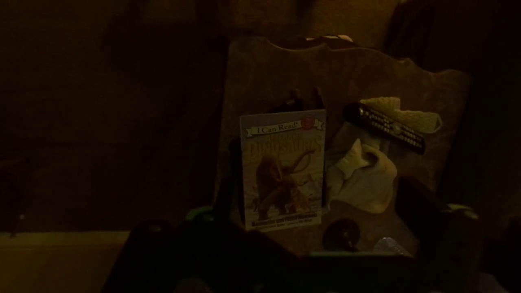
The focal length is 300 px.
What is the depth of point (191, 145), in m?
1.097
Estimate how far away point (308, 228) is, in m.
0.661
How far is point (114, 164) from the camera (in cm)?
106.4
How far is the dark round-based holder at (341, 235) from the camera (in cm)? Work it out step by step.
Actual size ≈ 9.1 cm
Opposite edges: (322, 235), (360, 235)
Apparent size = 360 - 322 = 38 px
Depth = focal length * actual size / apparent size = 300 * 9.1 / 38 = 71.8 cm
